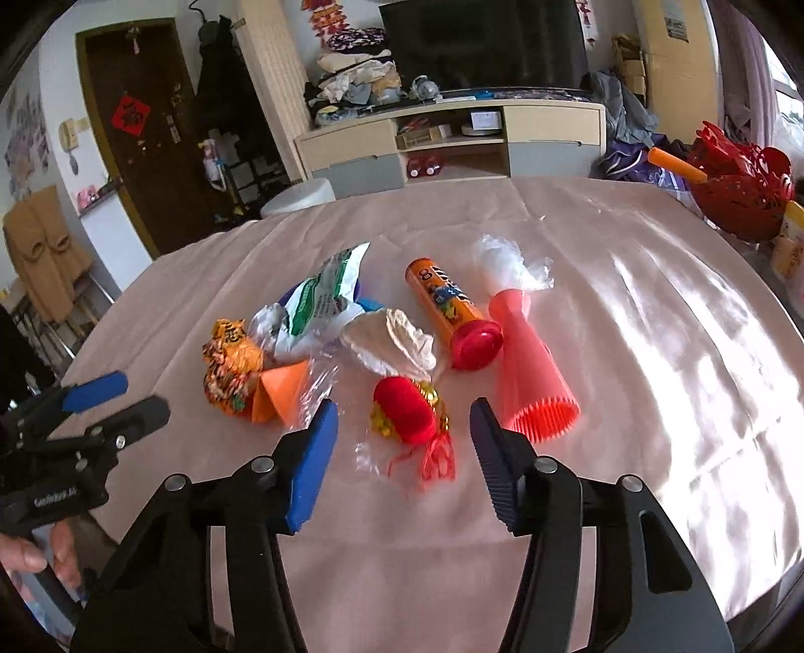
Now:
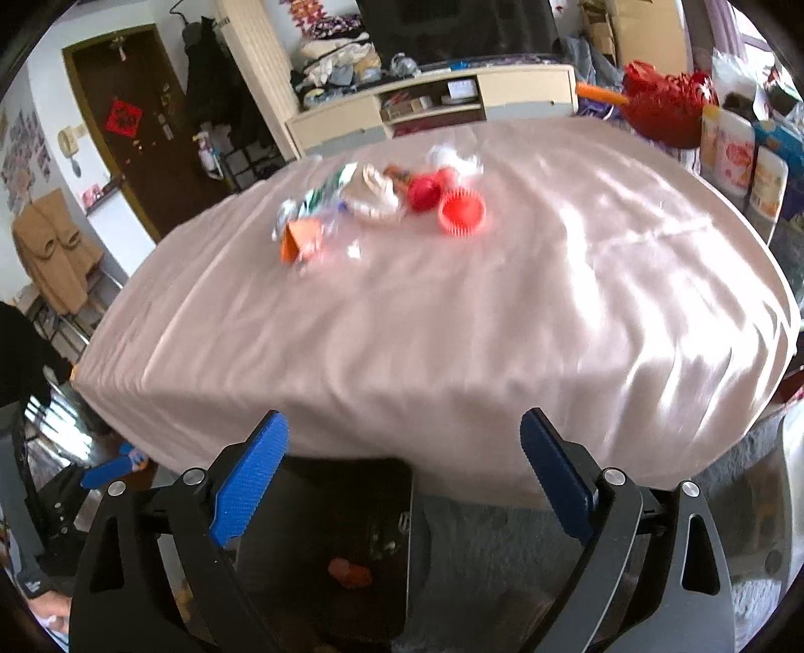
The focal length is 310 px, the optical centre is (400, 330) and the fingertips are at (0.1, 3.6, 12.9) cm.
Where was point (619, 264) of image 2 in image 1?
[718, 504]
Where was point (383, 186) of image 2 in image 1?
[418, 345]
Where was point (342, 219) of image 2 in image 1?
[343, 371]
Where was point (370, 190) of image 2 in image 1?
[396, 346]
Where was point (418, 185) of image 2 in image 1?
[469, 336]
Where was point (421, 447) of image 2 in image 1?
out of view
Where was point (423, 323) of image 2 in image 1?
[462, 625]
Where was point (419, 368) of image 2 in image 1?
out of view
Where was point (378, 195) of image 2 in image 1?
[408, 354]
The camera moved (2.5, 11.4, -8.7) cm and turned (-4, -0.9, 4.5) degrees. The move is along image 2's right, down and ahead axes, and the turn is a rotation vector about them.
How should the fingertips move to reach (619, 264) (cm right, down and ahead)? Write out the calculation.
Match in image 1: (718, 504)
Lens distortion: too large to triangulate
Estimated depth ≈ 16.1 cm
Right of the camera ≈ 14.2 cm
Down from the camera ≈ -4.2 cm
From the fingertips = (right, down, depth) - fingertips = (14.2, -4.2, 16.1) - (0.1, 3.6, 12.9) = (14.1, -7.8, 3.2) cm
If I closed now, would that point be between the fingertips? no
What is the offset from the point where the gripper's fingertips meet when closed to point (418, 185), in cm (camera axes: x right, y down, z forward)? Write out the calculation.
Match in image 1: (469, 336)
Lens distortion: too large to triangulate
Estimated depth ≈ 25.1 cm
Right of the camera ≈ 1.5 cm
Down from the camera ≈ -12.7 cm
From the fingertips = (right, down, depth) - fingertips = (1.5, -12.7, 25.1) - (0.1, 3.6, 12.9) = (1.4, -16.3, 12.2) cm
If I closed now, would that point be between the fingertips? no
